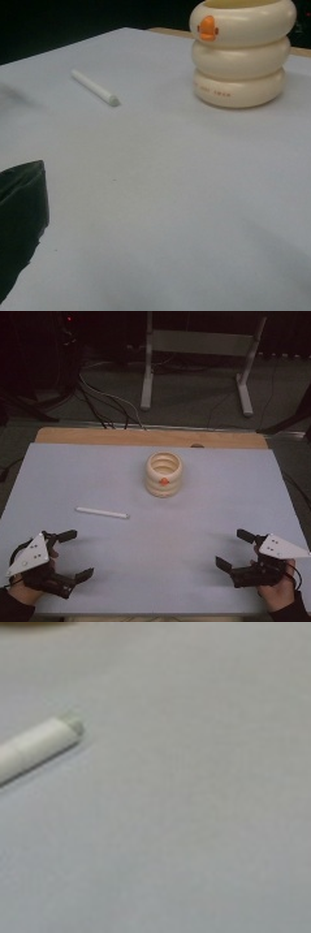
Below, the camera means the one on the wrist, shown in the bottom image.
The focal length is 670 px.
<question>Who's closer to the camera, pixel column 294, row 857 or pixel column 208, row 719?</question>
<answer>pixel column 294, row 857</answer>
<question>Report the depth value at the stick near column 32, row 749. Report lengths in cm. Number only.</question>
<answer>25.1</answer>
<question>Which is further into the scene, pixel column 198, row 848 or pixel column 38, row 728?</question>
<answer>pixel column 38, row 728</answer>
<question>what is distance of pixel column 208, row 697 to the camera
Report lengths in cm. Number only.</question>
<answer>28.8</answer>
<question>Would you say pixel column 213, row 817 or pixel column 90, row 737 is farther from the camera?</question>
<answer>pixel column 90, row 737</answer>
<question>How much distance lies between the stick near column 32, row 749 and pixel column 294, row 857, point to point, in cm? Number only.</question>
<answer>10.2</answer>
